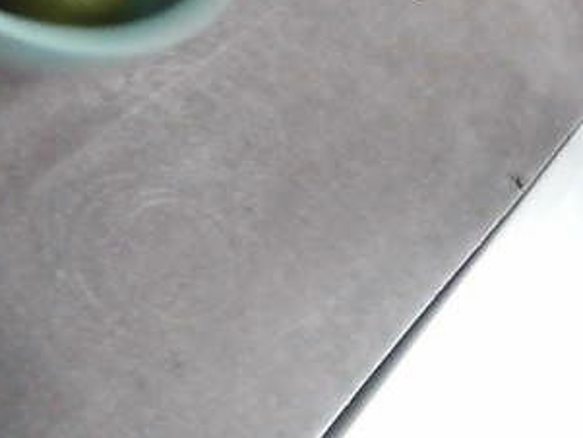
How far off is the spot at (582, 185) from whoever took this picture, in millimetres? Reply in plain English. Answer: Approximately 465mm.
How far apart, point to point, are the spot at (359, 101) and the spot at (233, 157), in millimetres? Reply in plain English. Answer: Around 77mm.
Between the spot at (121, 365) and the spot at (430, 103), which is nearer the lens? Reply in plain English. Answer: That would be the spot at (121, 365).
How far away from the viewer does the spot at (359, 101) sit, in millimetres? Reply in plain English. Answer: Approximately 416mm.
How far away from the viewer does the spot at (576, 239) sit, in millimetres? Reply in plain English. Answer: Approximately 448mm.
